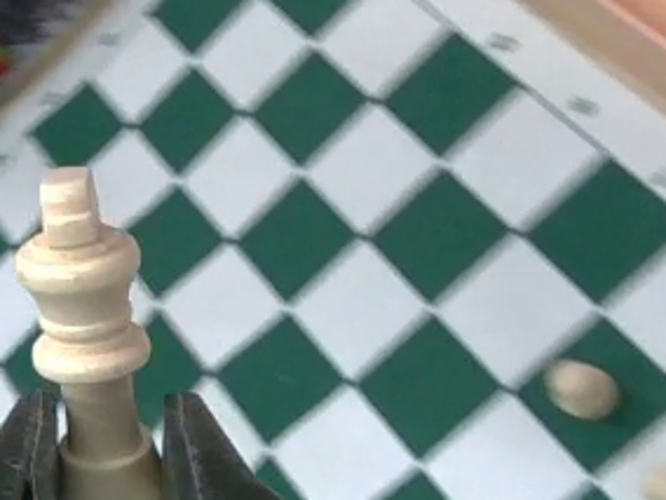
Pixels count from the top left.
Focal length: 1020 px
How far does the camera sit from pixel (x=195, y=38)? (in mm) 424 millimeters
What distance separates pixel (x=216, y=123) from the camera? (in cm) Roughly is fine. 41 centimeters
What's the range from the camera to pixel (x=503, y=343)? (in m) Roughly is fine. 0.34 meters
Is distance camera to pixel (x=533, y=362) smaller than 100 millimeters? Nope
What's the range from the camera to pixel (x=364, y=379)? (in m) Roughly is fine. 0.36 meters
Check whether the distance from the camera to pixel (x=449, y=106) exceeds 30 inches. Nope
